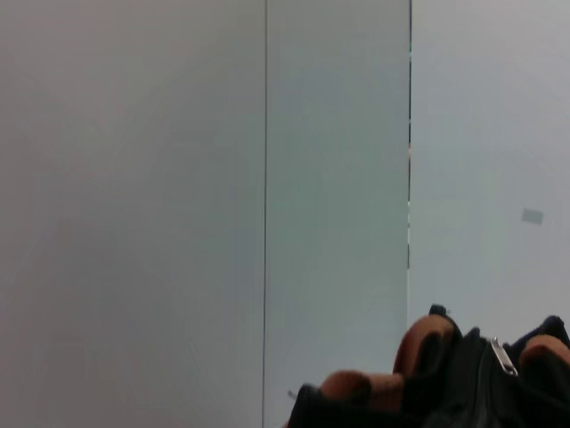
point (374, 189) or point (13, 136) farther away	Point (374, 189).
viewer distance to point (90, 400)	46.7 cm.
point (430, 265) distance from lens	96.9 cm.
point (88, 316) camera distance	46.5 cm.
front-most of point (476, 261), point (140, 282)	Point (140, 282).
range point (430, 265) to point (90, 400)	66.5 cm.
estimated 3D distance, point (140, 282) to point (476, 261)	62.2 cm.
